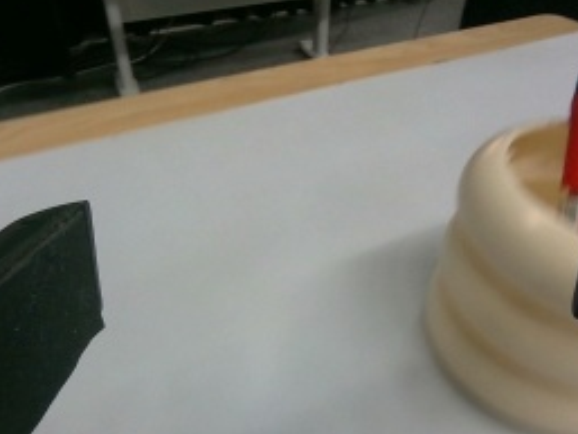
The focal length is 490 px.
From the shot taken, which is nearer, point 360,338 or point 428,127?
point 360,338

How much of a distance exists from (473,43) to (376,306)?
17.24 inches

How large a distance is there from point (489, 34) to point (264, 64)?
4.772 ft

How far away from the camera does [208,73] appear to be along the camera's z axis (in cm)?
188.4

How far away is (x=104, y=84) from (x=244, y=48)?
1.954 ft

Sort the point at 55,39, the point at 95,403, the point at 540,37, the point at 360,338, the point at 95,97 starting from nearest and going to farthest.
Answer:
the point at 95,403
the point at 360,338
the point at 540,37
the point at 55,39
the point at 95,97

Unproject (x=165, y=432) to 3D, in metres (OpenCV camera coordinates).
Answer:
(-0.051, 0.089, 0.204)

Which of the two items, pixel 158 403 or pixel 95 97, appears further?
pixel 95 97

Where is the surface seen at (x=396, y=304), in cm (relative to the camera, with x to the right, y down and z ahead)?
(5.6, 4.5, 25.4)

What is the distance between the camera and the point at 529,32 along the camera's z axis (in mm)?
597

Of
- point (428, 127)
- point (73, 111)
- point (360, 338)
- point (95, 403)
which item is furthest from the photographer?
point (73, 111)

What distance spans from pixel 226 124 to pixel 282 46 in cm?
181.2

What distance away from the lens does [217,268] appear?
0.891ft

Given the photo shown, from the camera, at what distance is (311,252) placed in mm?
282

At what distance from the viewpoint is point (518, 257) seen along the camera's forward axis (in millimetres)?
163

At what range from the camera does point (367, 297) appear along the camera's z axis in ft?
0.844

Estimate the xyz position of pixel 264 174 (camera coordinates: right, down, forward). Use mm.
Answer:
(-17, -30, 338)

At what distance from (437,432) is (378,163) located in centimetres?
19.4

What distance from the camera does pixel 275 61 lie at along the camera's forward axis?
1959mm

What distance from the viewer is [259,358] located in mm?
230

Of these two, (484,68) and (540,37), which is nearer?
(484,68)

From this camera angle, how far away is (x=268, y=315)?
0.815 ft

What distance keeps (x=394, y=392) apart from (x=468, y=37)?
501 mm
